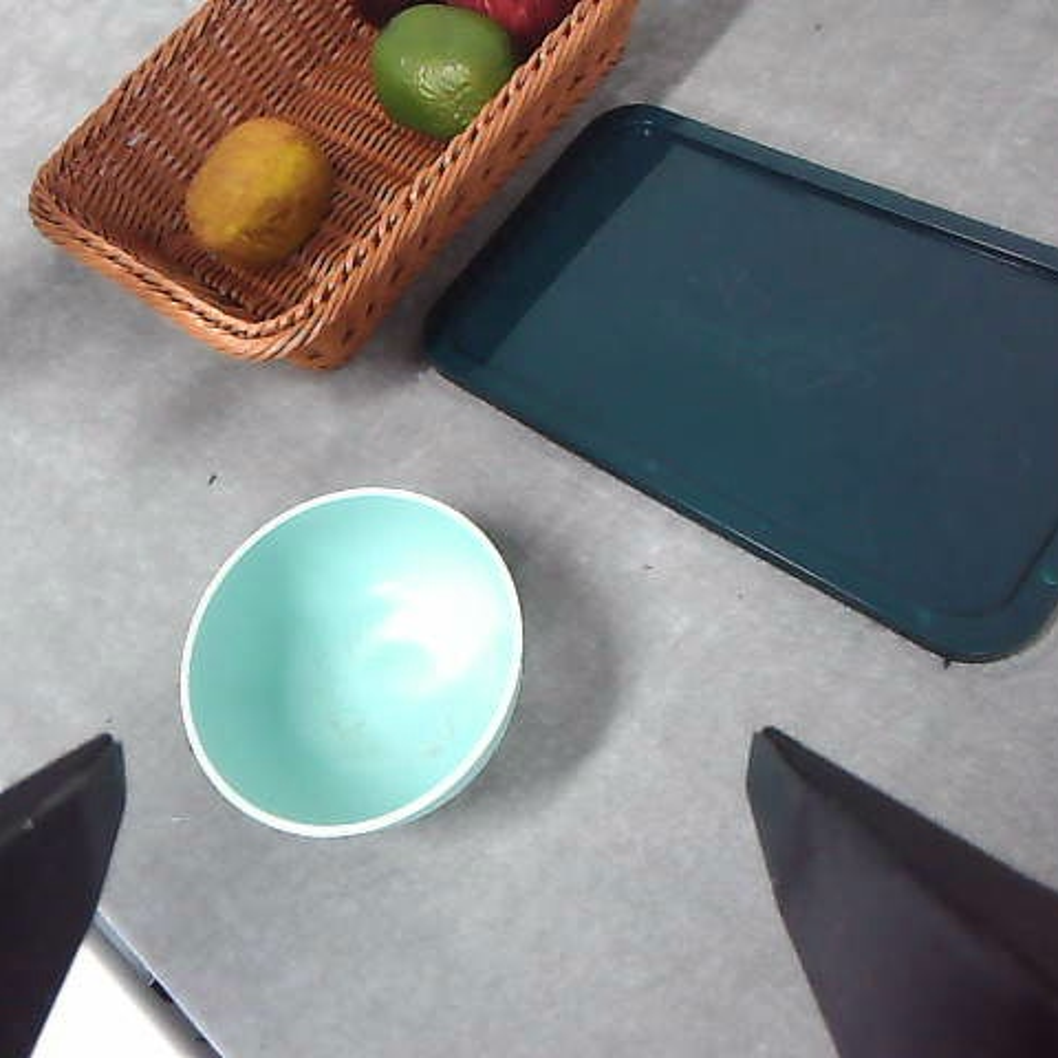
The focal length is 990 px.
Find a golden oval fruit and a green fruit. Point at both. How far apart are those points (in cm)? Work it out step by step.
Golden oval fruit: at (258, 192), depth: about 44.6 cm
Green fruit: at (441, 67), depth: about 43.9 cm
Difference across the image: about 9.7 cm
Depth difference = 44.6 - 43.9 = 0.7 cm
Total distance = sqrt(difference across the image^2 + depth difference^2) = sqrt(9.7^2 + 0.7^2) = 9.7 cm
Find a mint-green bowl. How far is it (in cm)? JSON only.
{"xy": [353, 655], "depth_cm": 38.8}
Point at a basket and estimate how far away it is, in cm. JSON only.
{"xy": [309, 331], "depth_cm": 39.0}
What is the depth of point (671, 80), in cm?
47.7
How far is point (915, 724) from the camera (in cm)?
32.5
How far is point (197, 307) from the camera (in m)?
0.41
